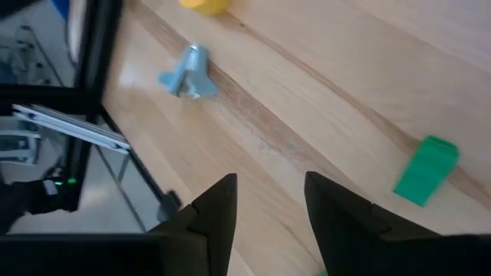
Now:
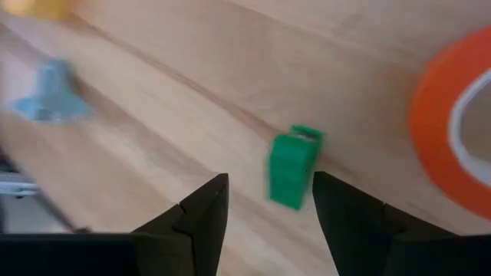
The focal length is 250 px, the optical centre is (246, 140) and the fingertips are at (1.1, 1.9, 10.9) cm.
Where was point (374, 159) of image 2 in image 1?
out of view
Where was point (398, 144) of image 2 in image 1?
out of view
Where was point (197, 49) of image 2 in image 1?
[347, 58]
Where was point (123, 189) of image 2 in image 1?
[226, 163]
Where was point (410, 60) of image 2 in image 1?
out of view
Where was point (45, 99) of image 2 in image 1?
[186, 77]
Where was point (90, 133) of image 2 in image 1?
[210, 110]
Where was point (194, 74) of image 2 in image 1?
[336, 78]
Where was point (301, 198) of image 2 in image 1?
[427, 197]
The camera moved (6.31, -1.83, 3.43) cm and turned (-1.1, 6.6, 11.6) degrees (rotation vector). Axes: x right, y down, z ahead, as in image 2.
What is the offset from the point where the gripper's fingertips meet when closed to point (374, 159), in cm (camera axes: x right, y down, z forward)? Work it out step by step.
Match in image 1: out of view, so can't triangulate
Depth by eye ≈ 10.8 cm
Right of the camera = (x − centre x) × depth / focal length = (374 − 246) × 10.8 / 250 = 5.5 cm
Down from the camera = (y − centre y) × depth / focal length = (159 − 140) × 10.8 / 250 = 0.8 cm
From the fingertips = (right, down, depth) − fingertips = (5.5, 0.8, 10.8) − (1.1, 1.9, 10.9) = (4.4, -1.1, -0.1) cm
Between the fingers? maybe
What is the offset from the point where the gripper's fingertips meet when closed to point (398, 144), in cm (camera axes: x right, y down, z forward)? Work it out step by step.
Match in image 1: out of view, so can't triangulate
Depth by eye ≈ 10.2 cm
Right of the camera = (x − centre x) × depth / focal length = (398 − 246) × 10.2 / 250 = 6.2 cm
Down from the camera = (y − centre y) × depth / focal length = (144 − 140) × 10.2 / 250 = 0.2 cm
From the fingertips = (right, down, depth) − fingertips = (6.2, 0.2, 10.2) − (1.1, 1.9, 10.9) = (5.1, -1.7, -0.7) cm
Between the fingers? no
